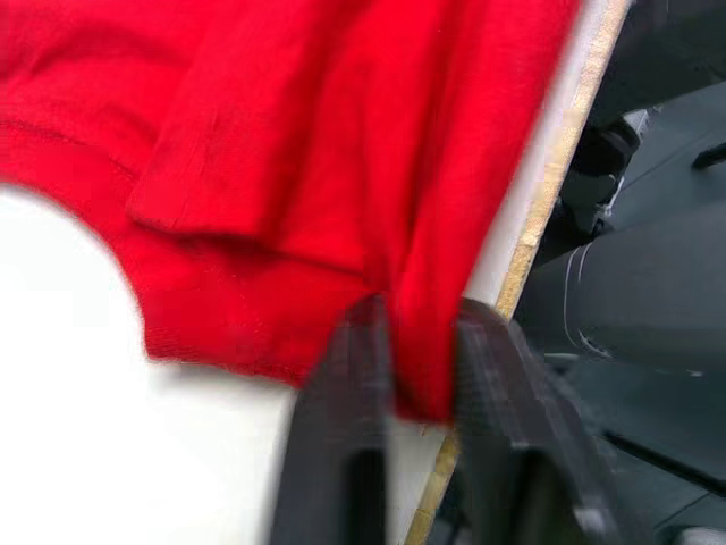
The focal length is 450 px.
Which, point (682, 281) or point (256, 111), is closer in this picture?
point (256, 111)

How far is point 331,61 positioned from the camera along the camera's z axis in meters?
0.109

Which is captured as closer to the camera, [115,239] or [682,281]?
[115,239]

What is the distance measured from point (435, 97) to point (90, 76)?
97 millimetres

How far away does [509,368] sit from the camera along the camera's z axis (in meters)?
0.067

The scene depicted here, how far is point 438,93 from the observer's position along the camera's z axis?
0.099 meters

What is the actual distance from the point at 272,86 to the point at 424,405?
0.078 metres

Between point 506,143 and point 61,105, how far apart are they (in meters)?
0.117

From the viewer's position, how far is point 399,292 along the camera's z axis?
0.284 ft

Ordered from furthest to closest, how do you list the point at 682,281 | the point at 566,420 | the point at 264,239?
1. the point at 682,281
2. the point at 264,239
3. the point at 566,420

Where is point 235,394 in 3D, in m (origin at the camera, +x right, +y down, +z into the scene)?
(-0.030, 0.029, 0.104)

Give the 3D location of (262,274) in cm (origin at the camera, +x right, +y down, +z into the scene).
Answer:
(-2.3, 0.1, 10.3)

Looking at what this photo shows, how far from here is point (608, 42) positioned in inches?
4.52

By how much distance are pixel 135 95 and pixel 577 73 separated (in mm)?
117

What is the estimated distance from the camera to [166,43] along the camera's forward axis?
0.405 ft

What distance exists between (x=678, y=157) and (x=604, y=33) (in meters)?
0.897

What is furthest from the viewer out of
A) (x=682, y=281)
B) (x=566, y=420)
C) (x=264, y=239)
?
(x=682, y=281)

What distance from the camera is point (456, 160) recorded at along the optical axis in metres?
0.088

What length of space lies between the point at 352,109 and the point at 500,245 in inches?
1.91

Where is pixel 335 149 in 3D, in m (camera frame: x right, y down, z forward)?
(-0.007, -0.030, 0.109)

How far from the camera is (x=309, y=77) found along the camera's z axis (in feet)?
0.349

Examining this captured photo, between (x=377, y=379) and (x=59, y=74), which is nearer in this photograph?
(x=377, y=379)

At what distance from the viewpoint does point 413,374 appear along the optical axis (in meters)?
0.082
